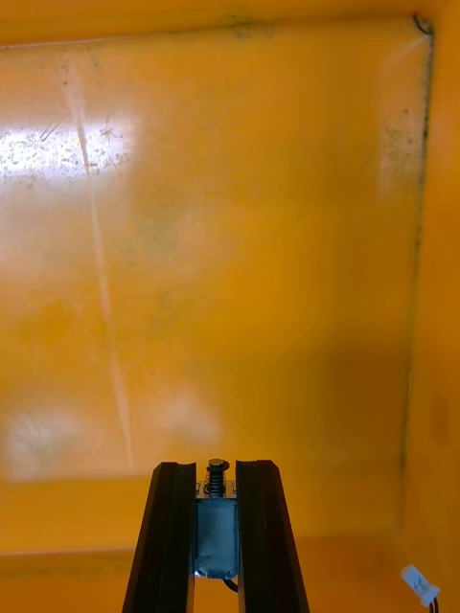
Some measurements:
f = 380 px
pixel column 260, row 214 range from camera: 175 mm
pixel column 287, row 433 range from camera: 205 mm
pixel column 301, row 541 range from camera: 223 mm
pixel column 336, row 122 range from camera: 165 mm
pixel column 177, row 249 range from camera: 179 mm
